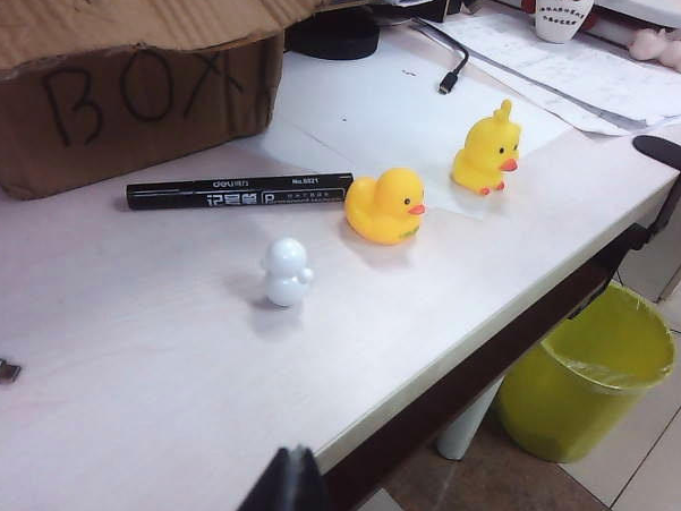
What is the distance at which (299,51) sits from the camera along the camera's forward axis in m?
0.531

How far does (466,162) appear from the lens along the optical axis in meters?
0.354

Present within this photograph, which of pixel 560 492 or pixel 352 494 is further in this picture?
pixel 560 492

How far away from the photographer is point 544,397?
86.1 cm

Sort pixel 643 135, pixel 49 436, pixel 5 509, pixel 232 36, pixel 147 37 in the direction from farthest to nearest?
1. pixel 643 135
2. pixel 232 36
3. pixel 147 37
4. pixel 49 436
5. pixel 5 509

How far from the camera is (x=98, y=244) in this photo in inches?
11.39

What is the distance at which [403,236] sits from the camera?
306mm

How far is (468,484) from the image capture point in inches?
35.54

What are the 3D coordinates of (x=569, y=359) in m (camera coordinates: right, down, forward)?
(0.439, 0.200, 0.984)

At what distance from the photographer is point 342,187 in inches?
13.05

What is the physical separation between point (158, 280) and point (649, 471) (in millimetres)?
1033

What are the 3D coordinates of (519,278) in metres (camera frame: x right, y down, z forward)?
(0.104, 0.013, 0.298)

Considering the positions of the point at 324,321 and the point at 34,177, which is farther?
the point at 34,177

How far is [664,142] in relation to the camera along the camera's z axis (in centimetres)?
44.1

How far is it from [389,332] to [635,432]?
0.989m

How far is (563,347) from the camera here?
978 mm

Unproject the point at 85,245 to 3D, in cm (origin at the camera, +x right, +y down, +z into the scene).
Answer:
(-14.1, -0.6, 28.8)

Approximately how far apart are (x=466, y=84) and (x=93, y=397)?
43.3 cm

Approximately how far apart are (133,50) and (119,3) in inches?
1.15

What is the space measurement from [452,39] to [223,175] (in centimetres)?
36.5

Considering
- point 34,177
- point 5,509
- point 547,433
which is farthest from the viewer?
point 547,433

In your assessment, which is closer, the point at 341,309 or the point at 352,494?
the point at 352,494

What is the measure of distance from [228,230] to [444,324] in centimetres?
13.8
